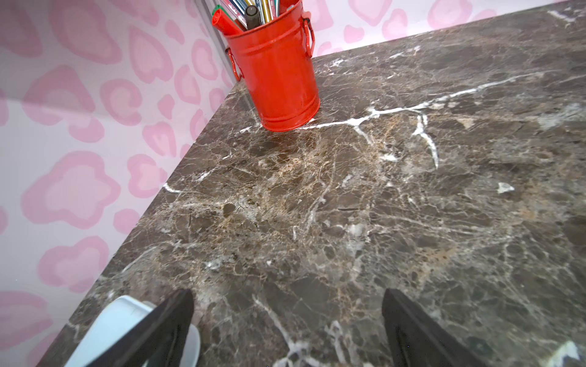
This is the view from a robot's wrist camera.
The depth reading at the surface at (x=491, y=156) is 17 centimetres.
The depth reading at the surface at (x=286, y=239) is 18 centimetres.
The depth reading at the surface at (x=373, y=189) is 19 centimetres.
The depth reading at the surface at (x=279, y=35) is 21 centimetres.
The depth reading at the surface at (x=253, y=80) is 24 centimetres.
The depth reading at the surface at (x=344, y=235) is 17 centimetres.
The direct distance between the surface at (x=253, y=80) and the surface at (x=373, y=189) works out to 18 centimetres.
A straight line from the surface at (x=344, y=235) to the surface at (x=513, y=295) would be 10 centimetres long.
